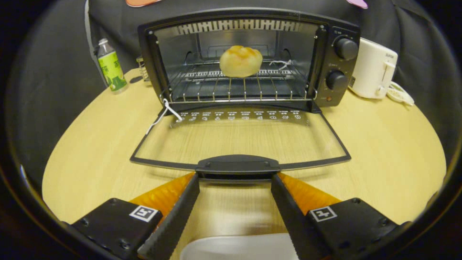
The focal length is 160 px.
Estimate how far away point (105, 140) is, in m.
0.23
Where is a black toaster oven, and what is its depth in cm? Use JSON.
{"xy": [333, 50], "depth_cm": 17.2}
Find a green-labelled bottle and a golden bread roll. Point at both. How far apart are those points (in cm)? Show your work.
Green-labelled bottle: at (111, 65), depth ≈ 31.4 cm
Golden bread roll: at (241, 60), depth ≈ 21.6 cm
Gap in the image plane ≈ 37.2 cm
Depth gap = 31.4 - 21.6 = 9.8 cm
Distance = √(gap in the image plane² + depth gap²) = √(37.2² + 9.8²) = 38.5 cm
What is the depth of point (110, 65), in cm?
31.0
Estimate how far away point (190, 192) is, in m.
0.11
